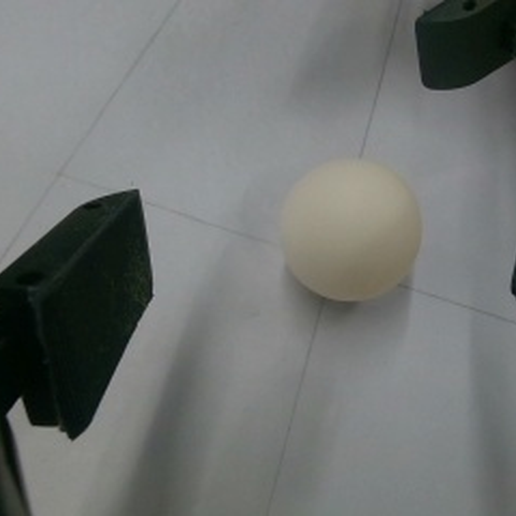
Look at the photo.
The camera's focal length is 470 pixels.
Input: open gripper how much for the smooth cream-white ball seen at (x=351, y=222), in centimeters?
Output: around 3.7 cm
